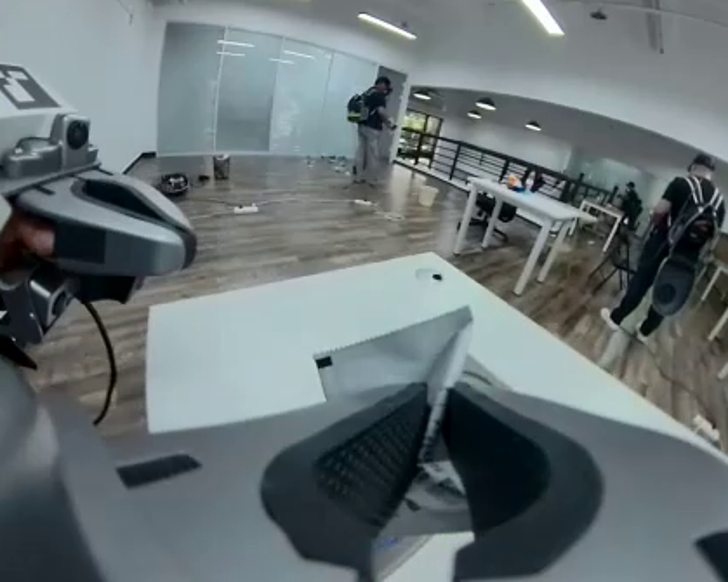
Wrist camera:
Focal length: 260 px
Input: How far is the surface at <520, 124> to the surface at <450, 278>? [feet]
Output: Around 17.7 ft.
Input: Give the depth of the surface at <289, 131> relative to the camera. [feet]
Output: Around 15.4 ft.
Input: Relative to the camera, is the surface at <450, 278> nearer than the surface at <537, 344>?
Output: No.
